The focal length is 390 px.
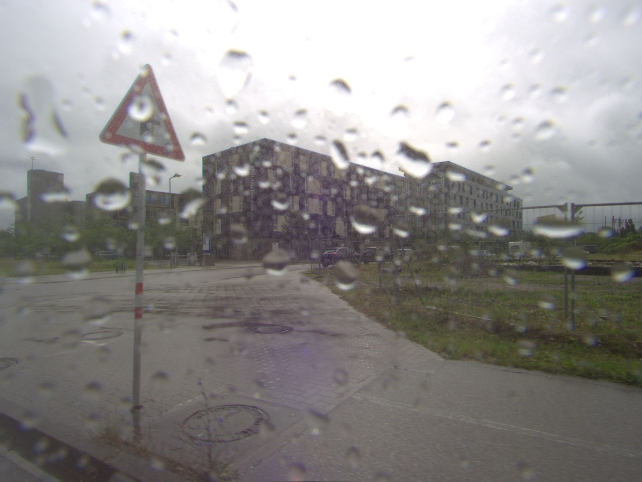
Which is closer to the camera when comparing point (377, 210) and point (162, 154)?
point (162, 154)

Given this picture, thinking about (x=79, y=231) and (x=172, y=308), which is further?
(x=79, y=231)

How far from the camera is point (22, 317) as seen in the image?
26.9 feet

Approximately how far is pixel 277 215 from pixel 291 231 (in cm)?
1254

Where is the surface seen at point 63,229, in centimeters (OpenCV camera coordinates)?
(-3052, -127, 4570)

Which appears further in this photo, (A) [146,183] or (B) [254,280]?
(B) [254,280]

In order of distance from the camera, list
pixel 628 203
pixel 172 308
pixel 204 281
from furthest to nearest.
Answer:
pixel 204 281 → pixel 172 308 → pixel 628 203

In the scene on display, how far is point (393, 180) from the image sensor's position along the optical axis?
79.6 m

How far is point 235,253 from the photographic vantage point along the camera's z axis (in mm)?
58338

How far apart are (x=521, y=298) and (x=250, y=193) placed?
48106 millimetres

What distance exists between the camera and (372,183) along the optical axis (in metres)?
74.1

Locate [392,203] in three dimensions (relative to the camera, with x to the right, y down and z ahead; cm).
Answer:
(1427, -711, 7945)

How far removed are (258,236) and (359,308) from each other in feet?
154

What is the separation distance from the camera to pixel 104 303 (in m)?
10.8

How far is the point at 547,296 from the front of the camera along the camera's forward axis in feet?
39.8

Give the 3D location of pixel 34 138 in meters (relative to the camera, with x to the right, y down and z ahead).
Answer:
(-2.10, -0.72, 2.84)

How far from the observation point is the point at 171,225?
5814 cm

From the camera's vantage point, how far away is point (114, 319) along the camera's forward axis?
781 cm

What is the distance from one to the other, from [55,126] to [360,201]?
68949 mm

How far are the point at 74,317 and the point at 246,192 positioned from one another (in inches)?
1962

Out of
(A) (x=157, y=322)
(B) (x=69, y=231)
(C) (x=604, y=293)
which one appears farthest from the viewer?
(B) (x=69, y=231)

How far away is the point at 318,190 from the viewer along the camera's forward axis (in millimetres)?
62538

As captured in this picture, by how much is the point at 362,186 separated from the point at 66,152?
69908mm
